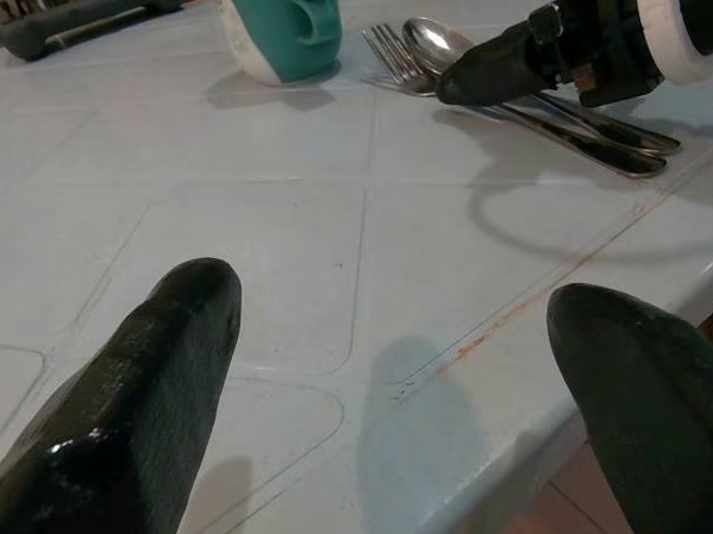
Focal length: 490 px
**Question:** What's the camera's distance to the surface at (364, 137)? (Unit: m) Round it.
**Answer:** It's roughly 0.26 metres from the lens.

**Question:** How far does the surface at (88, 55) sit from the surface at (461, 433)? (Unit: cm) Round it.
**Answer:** They're about 59 centimetres apart.

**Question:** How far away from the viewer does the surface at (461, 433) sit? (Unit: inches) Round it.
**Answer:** The camera is 5 inches from the surface at (461, 433).

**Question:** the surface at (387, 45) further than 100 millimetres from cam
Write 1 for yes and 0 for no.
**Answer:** 1

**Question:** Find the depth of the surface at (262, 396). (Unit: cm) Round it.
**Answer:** The camera is 15 centimetres from the surface at (262, 396).

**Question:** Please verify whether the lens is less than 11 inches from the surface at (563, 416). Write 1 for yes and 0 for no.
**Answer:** 1

